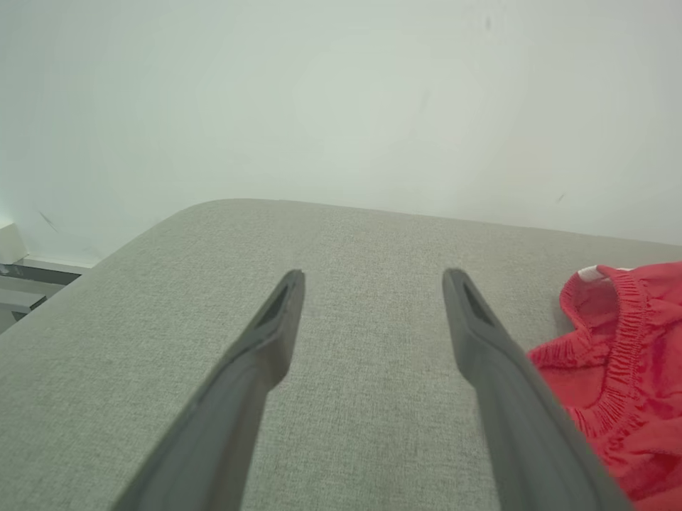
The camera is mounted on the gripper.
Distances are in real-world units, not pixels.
Between the spot at (621, 231) and the spot at (626, 336), the distance is 0.490 m.
Subtracting the depth of the spot at (491, 274) from that of the spot at (155, 162) gives 0.360 m.
The camera sees the spot at (425, 100) at a depth of 0.545 m.
The estimated depth of the spot at (234, 355) from the camera is 0.077 m.
The spot at (626, 336) appears at a camera distance of 0.209 m.
